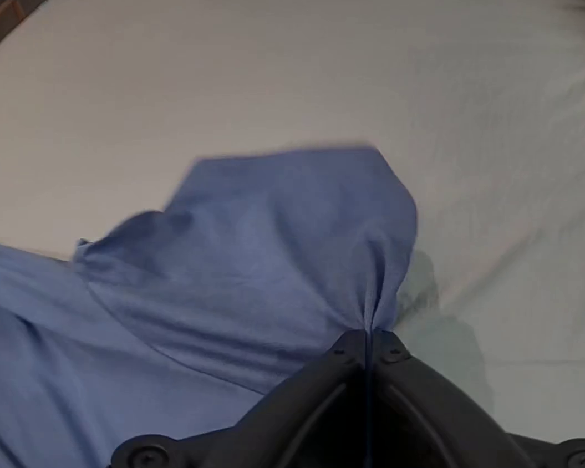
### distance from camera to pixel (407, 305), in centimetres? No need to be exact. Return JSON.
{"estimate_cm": 20}

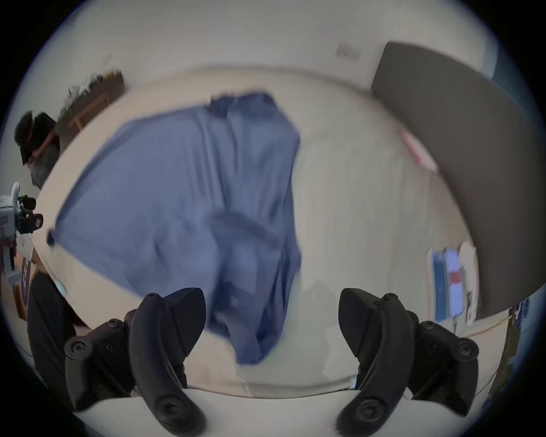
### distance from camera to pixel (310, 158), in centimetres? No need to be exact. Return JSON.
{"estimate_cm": 31}

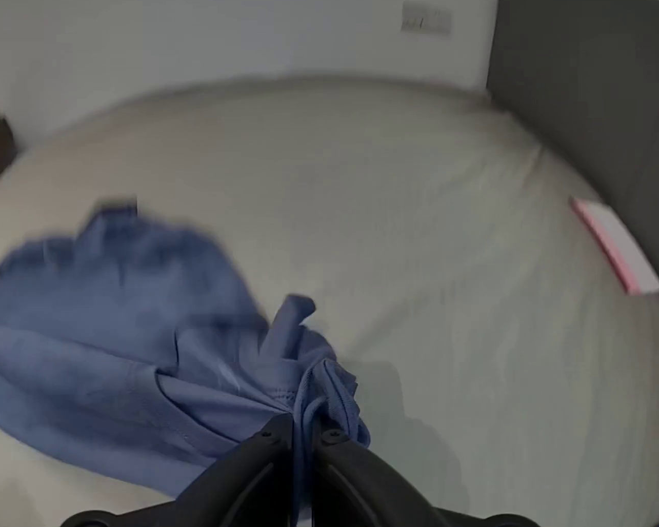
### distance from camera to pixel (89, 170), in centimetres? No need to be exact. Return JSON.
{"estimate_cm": 48}

